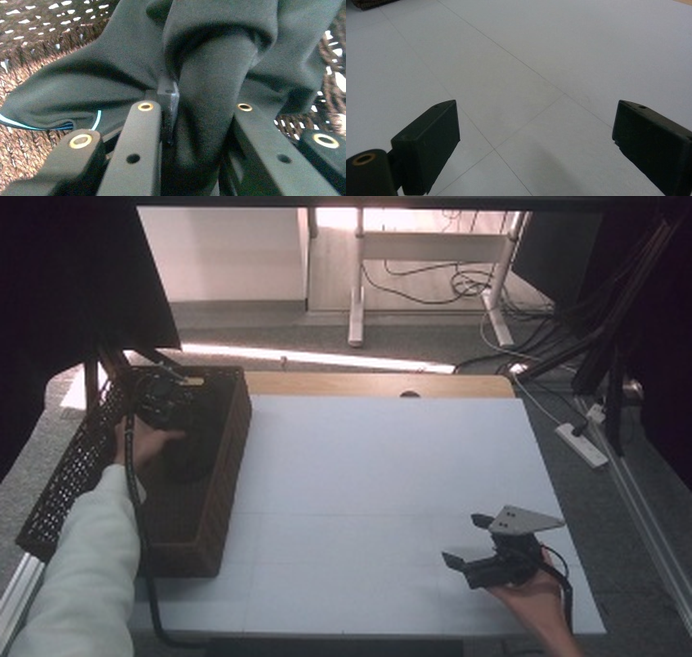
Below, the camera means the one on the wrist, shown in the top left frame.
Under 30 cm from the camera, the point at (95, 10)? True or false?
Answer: True.
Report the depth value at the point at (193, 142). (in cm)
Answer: 8.0 cm.
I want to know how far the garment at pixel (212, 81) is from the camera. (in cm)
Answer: 7.5 cm.
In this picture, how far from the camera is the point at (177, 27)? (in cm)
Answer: 7.6 cm.
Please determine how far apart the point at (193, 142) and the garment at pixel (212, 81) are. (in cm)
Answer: 2.8 cm.
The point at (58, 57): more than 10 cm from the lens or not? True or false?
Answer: True.
